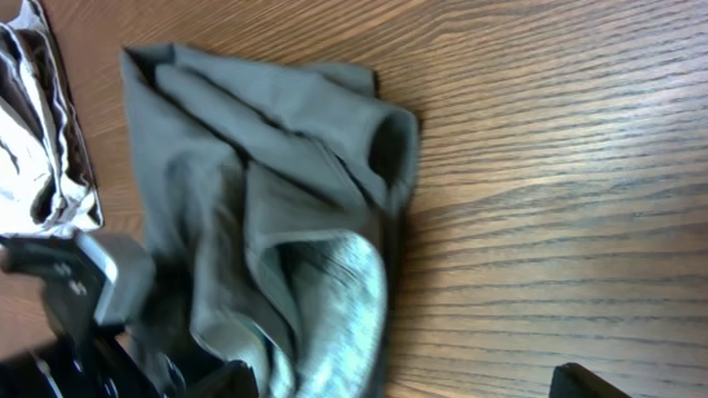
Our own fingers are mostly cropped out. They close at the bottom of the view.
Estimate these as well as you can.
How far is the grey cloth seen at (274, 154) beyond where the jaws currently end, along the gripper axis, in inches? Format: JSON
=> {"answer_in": 7.3}
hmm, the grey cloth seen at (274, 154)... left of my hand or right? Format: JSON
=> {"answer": "left"}
